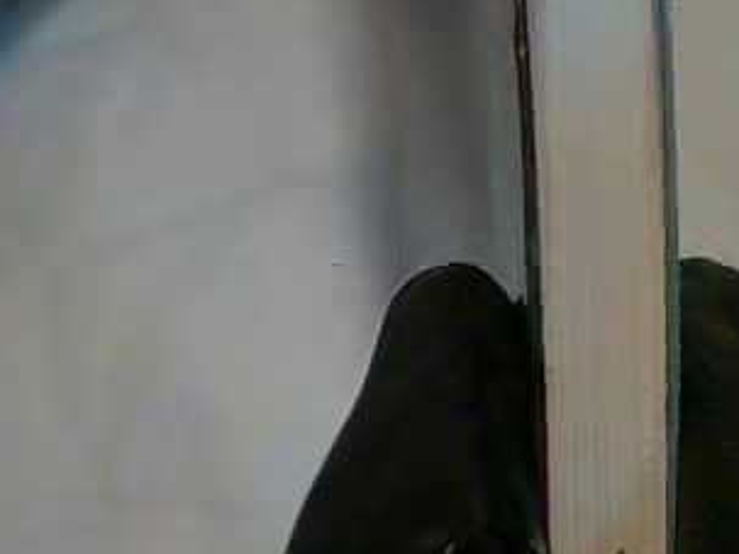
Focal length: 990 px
Please report the distance between the lens and the point at 542,484.
[A] 3.2 centimetres [B] 6.6 centimetres
-> [B] 6.6 centimetres
Give the range difference of the point at 52,28 relative to the point at 459,352.
[A] 34.4 centimetres [B] 19.0 centimetres [C] 10.5 centimetres [D] 5.8 centimetres
-> [A] 34.4 centimetres
Check whether the distance from the camera to the point at 84,294 is below 25 centimetres.
[A] Yes [B] No
-> [B] No
If I drew a straight line from the point at 84,294 to the point at 347,81, how long would it be?
[A] 5.8 centimetres [B] 12.8 centimetres [C] 2.7 centimetres
-> [B] 12.8 centimetres
